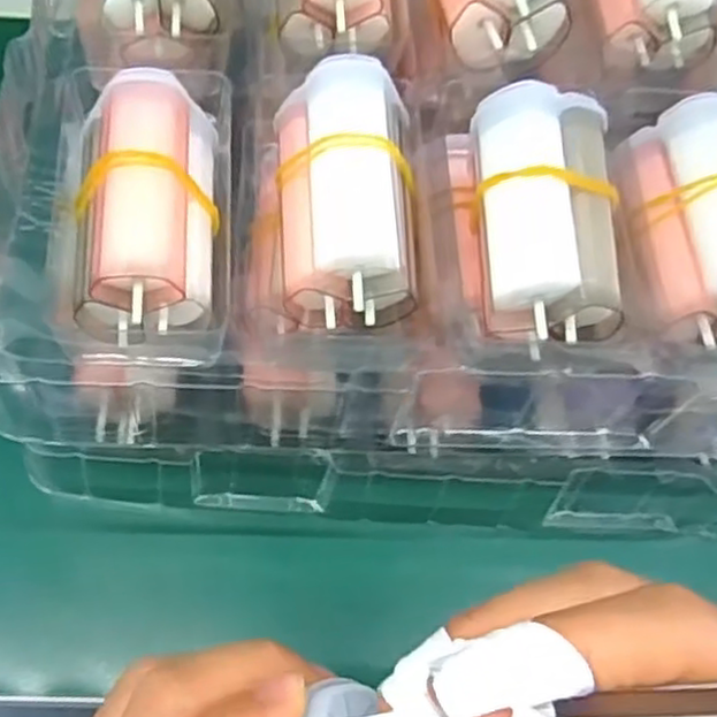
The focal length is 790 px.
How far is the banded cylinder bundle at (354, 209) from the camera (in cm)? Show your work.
Opposite edges: (338, 53), (350, 325)
Real size ≈ 7.2 cm
Size in pixels = √((350 − 338)² + (325 − 53)²) = 272 px
Distance = focal length × real size / size in pixels = 790 × 7.2 / 272 = 20.9 cm
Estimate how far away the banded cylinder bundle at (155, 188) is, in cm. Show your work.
Opposite edges: (142, 66), (142, 333)
Real size ≈ 6.8 cm
Size in pixels = 333 − 66 = 267 px
Distance = focal length × real size / size in pixels = 790 × 6.8 / 267 = 20.1 cm
